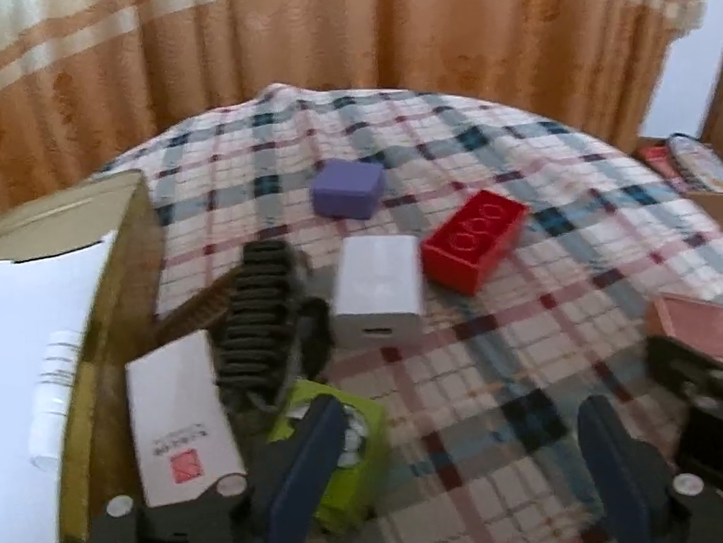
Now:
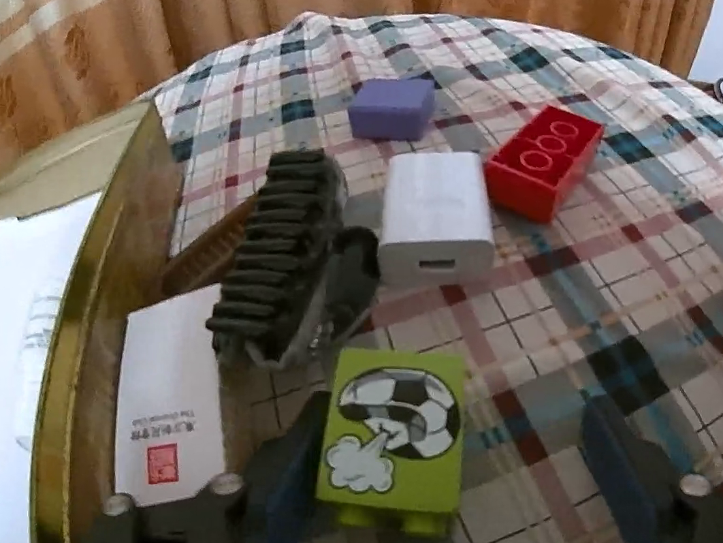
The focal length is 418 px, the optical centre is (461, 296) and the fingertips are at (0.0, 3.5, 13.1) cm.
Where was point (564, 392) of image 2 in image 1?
[478, 434]
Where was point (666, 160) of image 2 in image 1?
[587, 232]
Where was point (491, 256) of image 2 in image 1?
[420, 325]
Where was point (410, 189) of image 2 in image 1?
[357, 269]
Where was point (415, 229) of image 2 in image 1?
[360, 303]
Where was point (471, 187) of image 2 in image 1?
[406, 267]
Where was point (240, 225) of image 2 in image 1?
[220, 295]
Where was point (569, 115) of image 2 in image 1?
[498, 197]
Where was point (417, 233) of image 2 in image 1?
[361, 306]
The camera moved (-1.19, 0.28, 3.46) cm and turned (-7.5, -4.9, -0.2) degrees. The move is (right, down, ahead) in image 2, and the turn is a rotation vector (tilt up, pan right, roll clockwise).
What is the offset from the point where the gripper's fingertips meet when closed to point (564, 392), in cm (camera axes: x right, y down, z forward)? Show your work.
In image 1: (478, 434)
Lens distortion: small
Corrected for the turn = (478, 434) rotated by (7.5, 4.9, 0.2) degrees = (513, 376)
Parallax in x = 513 − 564 = -51 px
Pixels from centre = 513 − 461 = 52 px
Depth = (focal length × move right − pixels from centre × move ahead) / parallax = (418 × (-1.19) − 52 × 3.46) / (-51) = (-497.42 − 179.92) / (-51) = -677.34 / (-51) = 13.3 cm
Right of the camera ≈ 3.4 cm
Down from the camera ≈ 3.2 cm
Offset = (right, down, depth) − fingertips = (3.4, 3.2, 13.3) − (0.0, 3.5, 13.1) = (3.4, -0.3, 0.2) cm
Would closing now pinch that exact spot? maybe
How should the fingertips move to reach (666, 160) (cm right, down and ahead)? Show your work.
In image 1: (587, 232)
Lens distortion: too large to triangulate
Depth ≈ 19.6 cm
Right of the camera ≈ 11.0 cm
Down from the camera ≈ -7.3 cm
Offset = (right, down, depth) − fingertips = (11.0, -7.3, 19.6) − (0.0, 3.5, 13.1) = (11.0, -10.8, 6.5) cm
Would closing now pinch that exact spot? no
